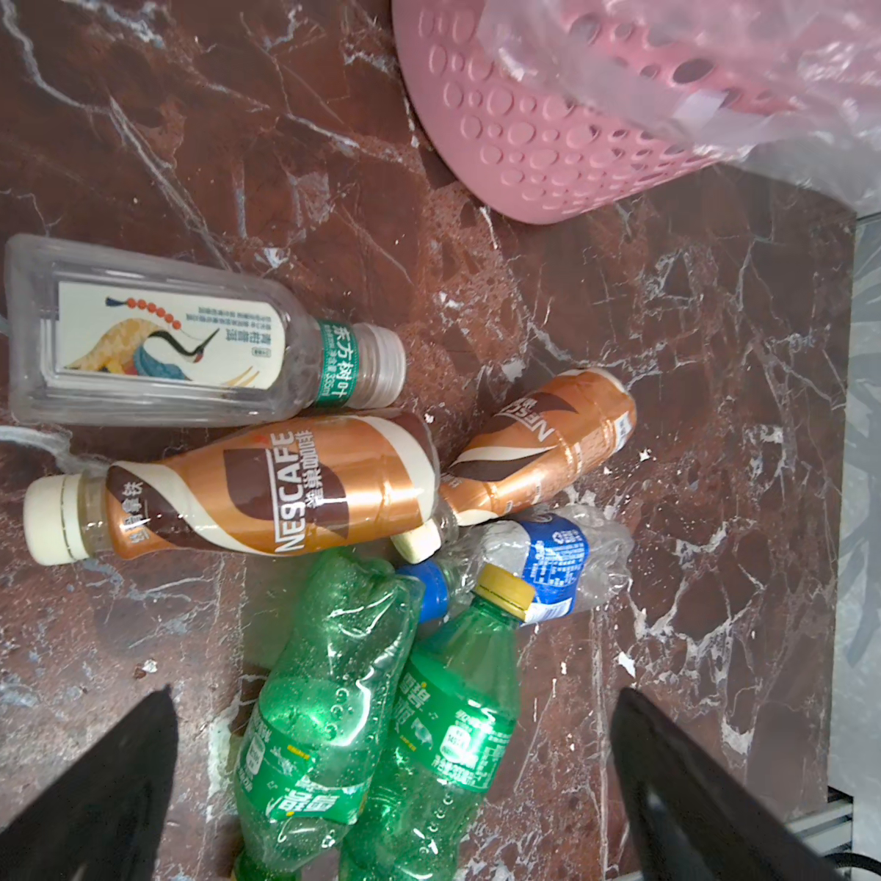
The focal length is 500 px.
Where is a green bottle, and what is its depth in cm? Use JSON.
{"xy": [310, 750], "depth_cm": 20.5}
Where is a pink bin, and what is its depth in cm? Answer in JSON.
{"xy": [545, 157], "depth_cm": 27.3}
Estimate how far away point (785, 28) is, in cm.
15.7
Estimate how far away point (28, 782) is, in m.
0.20
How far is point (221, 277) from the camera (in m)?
0.19
